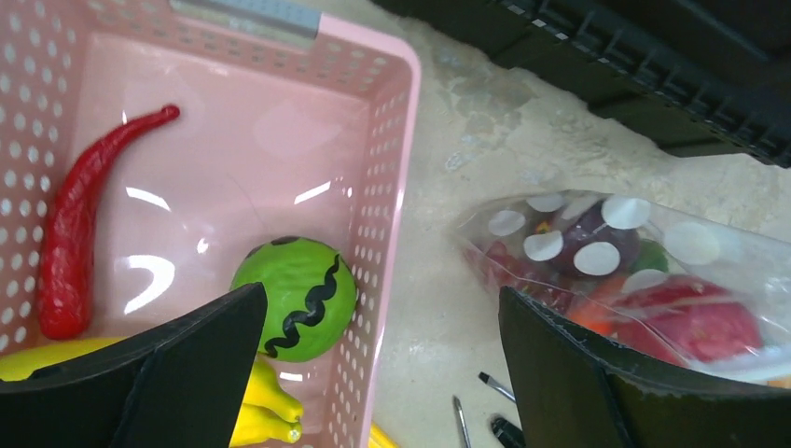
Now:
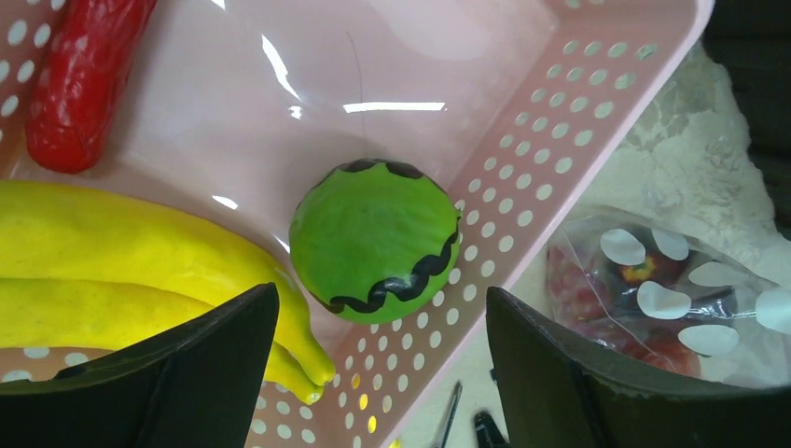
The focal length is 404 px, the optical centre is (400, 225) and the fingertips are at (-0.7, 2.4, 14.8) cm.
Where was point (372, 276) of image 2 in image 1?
[279, 316]
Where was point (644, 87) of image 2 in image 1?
[405, 119]
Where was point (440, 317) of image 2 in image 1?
[363, 332]
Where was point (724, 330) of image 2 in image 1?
[600, 246]
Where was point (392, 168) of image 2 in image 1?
[275, 242]
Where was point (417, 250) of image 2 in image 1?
[304, 287]
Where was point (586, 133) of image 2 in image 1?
[392, 162]
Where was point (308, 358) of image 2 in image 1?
[278, 405]
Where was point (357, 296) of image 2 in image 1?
[277, 335]
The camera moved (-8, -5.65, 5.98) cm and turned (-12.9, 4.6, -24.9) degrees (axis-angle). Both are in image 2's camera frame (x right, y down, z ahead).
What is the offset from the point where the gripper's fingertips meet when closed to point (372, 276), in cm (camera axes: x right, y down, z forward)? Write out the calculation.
Same point in image 1: (279, 316)
Lens distortion: small
Corrected for the turn = (279, 316) rotated by (12.9, -4.6, 24.9) degrees = (237, 160)
Parallax in x = 237 - 372 = -135 px
Pixels from centre = 237 - 400 = -163 px
Depth = (focal length * move right - pixels from centre * move ahead) / parallax = (404 * (-8) - (-163) * 5.98) / (-135) = (-3232 - (-974.74)) / (-135) = -2257.26 / (-135) = 16.7 cm
Right of the camera = (x - centre x) * depth / focal length = (372 - 400) * 16.7 / 404 = -1.2 cm
Down from the camera = (y - centre y) * depth / focal length = (276 - 225) * 16.7 / 404 = 2.1 cm
From the fingertips = (right, down, depth) - fingertips = (-1.2, 2.1, 16.7) - (-0.7, 2.4, 14.8) = (-0.5, -0.3, 1.9) cm
Between the fingers? no
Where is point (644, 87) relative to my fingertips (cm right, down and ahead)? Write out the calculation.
Same point in image 1: (405, 119)
Lens distortion: small
Corrected for the turn = (405, 119) rotated by (12.9, -4.6, 24.9) degrees = (441, 23)
Parallax in x = 441 - 644 = -203 px
Pixels from centre = 441 - 400 = 41 px
Depth = (focal length * move right - pixels from centre * move ahead) / parallax = (404 * (-8) - 41 * 5.98) / (-203) = (-3232 - 245.18) / (-203) = -3477.18 / (-203) = 17.1 cm
Right of the camera = (x - centre x) * depth / focal length = (644 - 400) * 17.1 / 404 = 10.3 cm
Down from the camera = (y - centre y) * depth / focal length = (87 - 225) * 17.1 / 404 = -5.8 cm
From the fingertips = (right, down, depth) - fingertips = (10.3, -5.8, 17.1) - (-0.7, 2.4, 14.8) = (11.0, -8.2, 2.3) cm
Between the fingers? no
